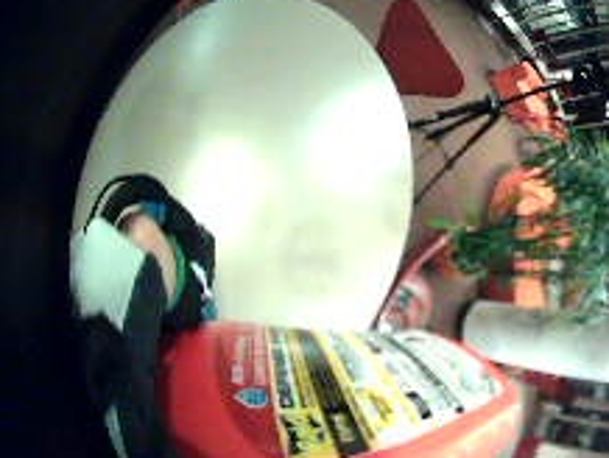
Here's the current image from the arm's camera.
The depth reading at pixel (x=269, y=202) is 0.38 m.
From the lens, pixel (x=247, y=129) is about 0.39 m away.
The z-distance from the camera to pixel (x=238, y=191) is 0.37 m.
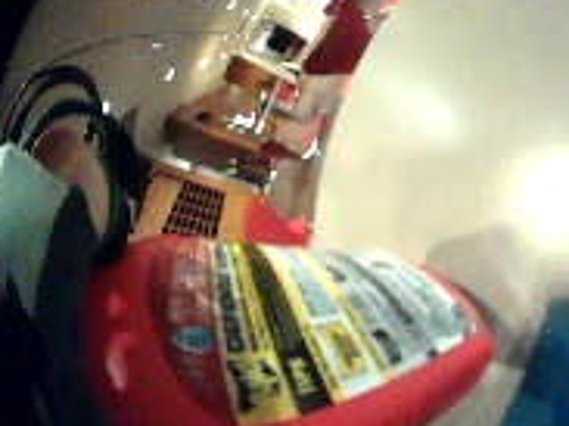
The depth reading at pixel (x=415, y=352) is 0.09 m.
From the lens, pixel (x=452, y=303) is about 0.11 m away.
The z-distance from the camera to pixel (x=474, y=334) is 0.09 m.
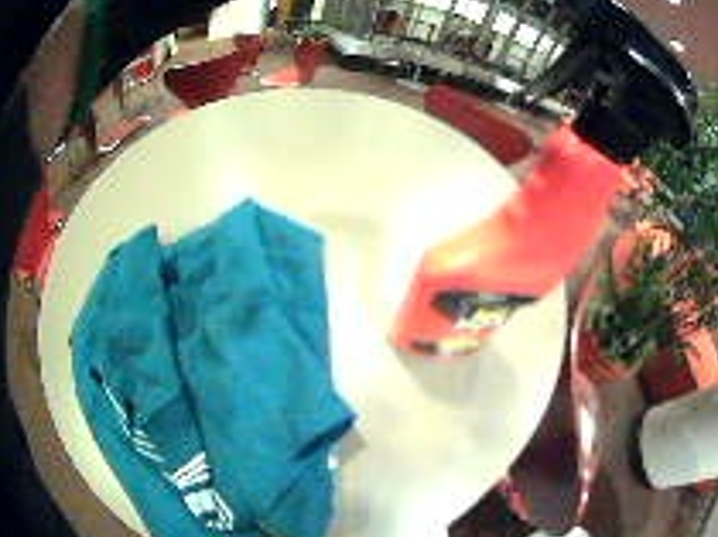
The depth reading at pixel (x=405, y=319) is 0.22 m.
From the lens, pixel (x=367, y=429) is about 0.21 m away.
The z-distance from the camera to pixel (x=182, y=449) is 0.16 m.
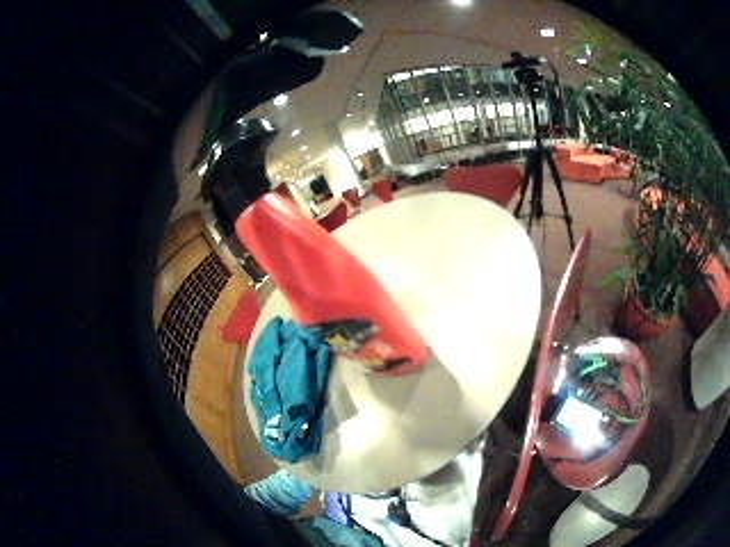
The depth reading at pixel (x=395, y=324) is 0.17 m.
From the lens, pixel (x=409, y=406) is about 0.17 m away.
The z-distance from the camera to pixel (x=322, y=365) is 0.25 m.
